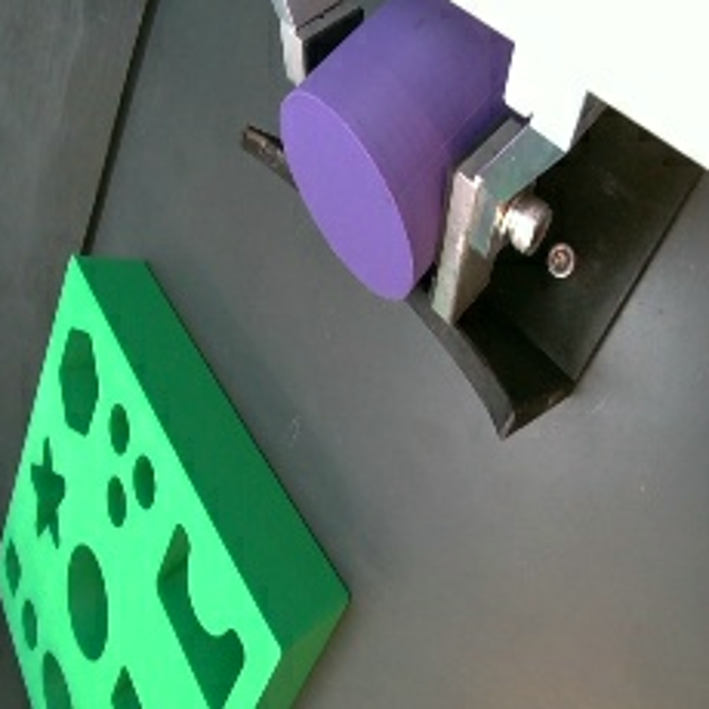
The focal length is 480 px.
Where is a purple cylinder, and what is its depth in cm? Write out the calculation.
Position in the image: (374, 137)
Edges: (297, 88), (452, 165)
Apparent size = sqrt((452 - 297)^2 + (165 - 88)^2) = 173 px
Real size ≈ 4.2 cm
Distance from the camera = focal length * real size / apparent size = 480 * 4.2 / 173 = 11.7 cm
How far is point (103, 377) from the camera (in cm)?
28.1
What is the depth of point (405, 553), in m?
0.222
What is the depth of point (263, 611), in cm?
20.8
